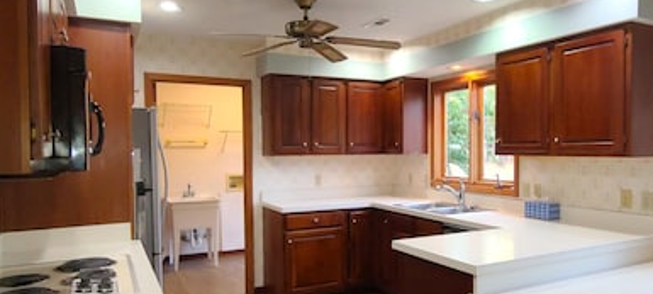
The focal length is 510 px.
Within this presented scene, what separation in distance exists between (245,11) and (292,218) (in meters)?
1.69

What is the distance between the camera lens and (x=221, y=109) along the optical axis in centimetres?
676

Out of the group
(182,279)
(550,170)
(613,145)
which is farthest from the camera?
(182,279)

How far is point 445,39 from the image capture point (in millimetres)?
4240

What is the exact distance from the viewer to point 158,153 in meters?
4.27

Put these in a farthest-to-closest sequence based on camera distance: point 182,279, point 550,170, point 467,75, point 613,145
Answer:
point 182,279 → point 467,75 → point 550,170 → point 613,145

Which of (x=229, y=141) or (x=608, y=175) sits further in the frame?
(x=229, y=141)

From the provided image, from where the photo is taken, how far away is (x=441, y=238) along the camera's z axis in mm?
2715

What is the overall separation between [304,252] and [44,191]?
2.16 meters

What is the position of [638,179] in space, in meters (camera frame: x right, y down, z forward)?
(1.87, 0.19, 2.86)

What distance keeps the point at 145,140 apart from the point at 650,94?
11.5 feet

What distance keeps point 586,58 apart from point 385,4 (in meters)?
1.39

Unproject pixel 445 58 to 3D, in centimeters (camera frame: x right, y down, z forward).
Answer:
(96, -71, 403)

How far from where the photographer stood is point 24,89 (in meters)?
1.29

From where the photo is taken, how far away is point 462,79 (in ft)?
14.5

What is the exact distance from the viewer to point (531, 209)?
3.41 metres

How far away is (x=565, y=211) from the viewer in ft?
10.8

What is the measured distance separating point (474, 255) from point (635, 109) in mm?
1277

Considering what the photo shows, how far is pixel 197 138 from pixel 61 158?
505 centimetres

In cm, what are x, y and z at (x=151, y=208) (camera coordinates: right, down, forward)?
(-133, 48, 405)

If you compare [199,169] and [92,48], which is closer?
[92,48]

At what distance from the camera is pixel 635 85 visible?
8.61 feet

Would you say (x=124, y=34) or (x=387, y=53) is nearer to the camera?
(x=124, y=34)
